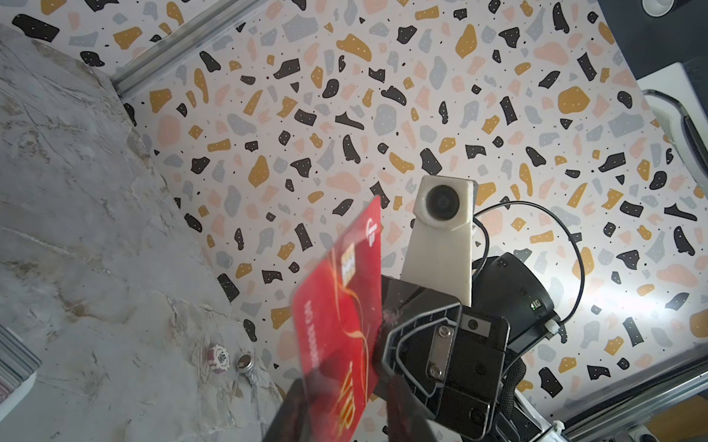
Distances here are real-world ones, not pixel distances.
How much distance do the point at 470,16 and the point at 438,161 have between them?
273mm

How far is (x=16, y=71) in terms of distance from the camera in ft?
1.274

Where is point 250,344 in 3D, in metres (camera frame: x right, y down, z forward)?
(-0.193, 0.215, 0.587)

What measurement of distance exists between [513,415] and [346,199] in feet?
1.475

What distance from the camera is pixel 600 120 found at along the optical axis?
63.6 centimetres

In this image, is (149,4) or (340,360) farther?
(149,4)

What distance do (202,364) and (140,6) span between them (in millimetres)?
546

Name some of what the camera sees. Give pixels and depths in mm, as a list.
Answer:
- card (343, 322): 98 mm

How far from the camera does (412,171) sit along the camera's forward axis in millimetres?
646

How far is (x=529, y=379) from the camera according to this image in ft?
2.193

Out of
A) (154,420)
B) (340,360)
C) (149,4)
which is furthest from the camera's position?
(149,4)

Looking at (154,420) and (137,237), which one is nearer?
(154,420)

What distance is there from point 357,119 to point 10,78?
1.640 feet

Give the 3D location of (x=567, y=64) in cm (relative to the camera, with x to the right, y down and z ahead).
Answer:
(42.3, -29.2, 62.9)

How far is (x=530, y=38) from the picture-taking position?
2.049 ft

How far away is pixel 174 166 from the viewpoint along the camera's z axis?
2.112 feet

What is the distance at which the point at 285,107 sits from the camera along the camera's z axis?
2.080 ft

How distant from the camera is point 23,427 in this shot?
0.794 ft
